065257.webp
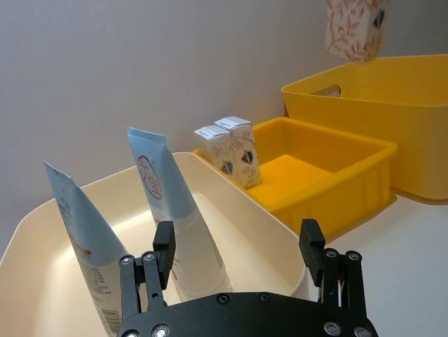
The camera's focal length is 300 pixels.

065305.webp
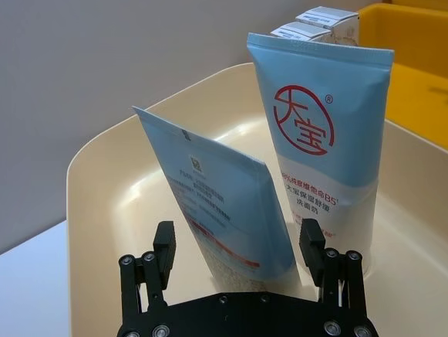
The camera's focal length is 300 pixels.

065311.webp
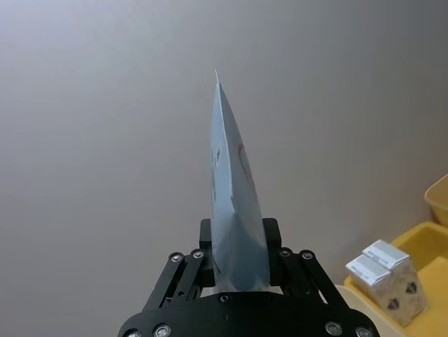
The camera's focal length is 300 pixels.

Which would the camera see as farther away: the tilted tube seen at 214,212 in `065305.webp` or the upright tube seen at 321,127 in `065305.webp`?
upright tube
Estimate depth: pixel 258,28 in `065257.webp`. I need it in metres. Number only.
0.48
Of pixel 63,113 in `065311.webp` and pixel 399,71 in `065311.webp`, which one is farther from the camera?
pixel 399,71 in `065311.webp`
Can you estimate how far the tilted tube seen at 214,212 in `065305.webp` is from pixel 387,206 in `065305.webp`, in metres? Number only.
0.19
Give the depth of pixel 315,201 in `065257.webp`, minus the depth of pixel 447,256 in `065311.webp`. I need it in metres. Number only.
-0.19
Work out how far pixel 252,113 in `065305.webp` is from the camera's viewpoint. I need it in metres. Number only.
0.39
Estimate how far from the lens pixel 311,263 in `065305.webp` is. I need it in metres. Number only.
0.16
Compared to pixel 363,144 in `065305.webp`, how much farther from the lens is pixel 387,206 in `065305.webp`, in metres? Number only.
0.12
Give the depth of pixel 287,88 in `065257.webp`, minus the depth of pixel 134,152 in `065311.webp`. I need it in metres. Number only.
0.12
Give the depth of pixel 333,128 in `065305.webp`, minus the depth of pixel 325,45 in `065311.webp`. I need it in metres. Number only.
-0.29
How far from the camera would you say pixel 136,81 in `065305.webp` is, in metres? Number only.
0.34
